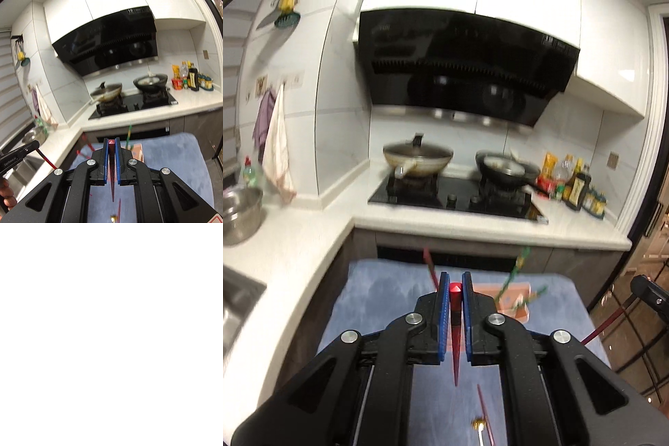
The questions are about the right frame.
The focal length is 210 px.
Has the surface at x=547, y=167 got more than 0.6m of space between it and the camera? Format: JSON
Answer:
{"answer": true}
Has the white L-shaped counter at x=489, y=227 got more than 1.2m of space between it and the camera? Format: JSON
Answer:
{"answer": false}
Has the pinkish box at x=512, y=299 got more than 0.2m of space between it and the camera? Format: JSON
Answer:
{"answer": true}
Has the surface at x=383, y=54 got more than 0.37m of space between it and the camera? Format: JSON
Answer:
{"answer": true}
